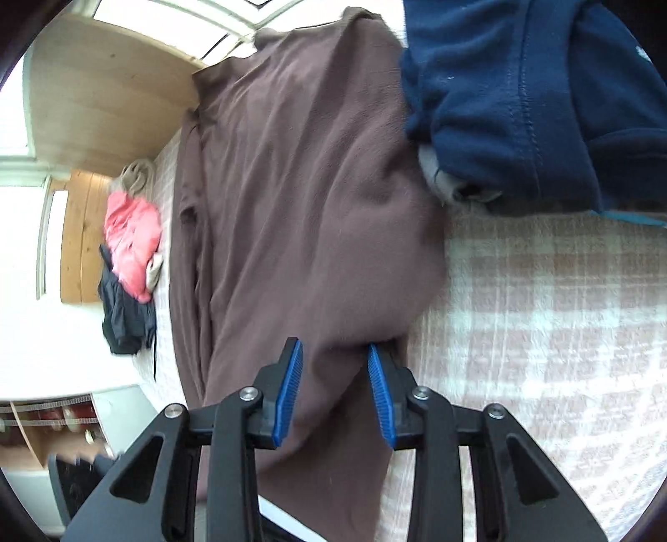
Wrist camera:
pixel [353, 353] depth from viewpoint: 12.3 cm
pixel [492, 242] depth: 11.9 cm
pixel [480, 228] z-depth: 12.2 cm
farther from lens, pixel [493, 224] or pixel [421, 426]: pixel [493, 224]
